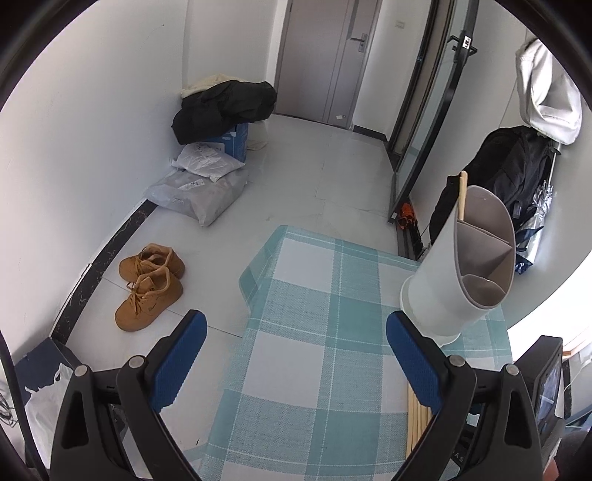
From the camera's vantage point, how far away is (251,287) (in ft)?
1.473

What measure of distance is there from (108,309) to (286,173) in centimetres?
112.0

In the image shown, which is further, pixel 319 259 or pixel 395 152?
pixel 395 152

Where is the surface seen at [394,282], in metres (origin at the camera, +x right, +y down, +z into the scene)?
(0.145, 0.045, 0.309)

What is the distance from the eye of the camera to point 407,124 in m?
1.570

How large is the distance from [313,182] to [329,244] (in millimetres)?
988

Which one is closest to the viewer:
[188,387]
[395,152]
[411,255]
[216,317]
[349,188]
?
[188,387]

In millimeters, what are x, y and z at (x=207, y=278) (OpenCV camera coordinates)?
(-300, 88, 739)

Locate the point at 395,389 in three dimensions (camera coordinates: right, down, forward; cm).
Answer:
(11.2, 15.3, 20.4)

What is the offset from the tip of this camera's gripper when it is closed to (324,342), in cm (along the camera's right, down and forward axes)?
(3.2, 6.4, 10.4)

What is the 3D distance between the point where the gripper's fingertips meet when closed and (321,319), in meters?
0.133

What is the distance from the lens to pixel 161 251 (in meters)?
0.663

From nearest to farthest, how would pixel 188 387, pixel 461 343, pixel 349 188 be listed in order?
pixel 461 343, pixel 188 387, pixel 349 188

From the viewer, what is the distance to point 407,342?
8.5 cm

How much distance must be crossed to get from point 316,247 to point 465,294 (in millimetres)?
209

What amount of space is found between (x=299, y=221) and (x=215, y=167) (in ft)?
1.497

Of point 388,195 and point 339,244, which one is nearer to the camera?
point 339,244

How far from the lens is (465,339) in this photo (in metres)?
0.252

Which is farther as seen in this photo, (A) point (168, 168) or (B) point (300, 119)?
(B) point (300, 119)

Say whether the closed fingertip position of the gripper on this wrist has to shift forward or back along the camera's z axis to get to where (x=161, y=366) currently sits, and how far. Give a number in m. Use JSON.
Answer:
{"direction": "back", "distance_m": 0.067}

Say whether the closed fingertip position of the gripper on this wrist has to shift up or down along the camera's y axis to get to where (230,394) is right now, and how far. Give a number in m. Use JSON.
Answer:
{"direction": "down", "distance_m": 0.100}

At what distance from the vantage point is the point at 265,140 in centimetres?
145.8

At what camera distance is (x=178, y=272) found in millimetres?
693

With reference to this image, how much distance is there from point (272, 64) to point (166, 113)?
1.560m

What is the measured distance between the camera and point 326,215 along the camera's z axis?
41.64 inches

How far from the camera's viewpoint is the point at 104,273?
0.650m

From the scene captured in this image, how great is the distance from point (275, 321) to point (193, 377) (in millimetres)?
472
